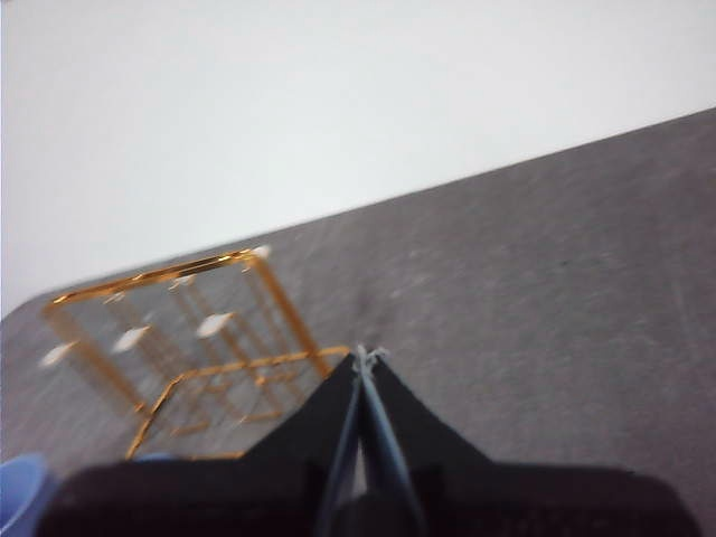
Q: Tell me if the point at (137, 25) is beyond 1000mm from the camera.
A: no
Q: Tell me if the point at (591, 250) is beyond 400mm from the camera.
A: yes
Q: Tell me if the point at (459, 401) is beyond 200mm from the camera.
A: yes
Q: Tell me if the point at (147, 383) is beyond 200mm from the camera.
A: yes
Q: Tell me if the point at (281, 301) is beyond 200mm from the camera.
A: yes
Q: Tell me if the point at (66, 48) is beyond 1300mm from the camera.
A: no
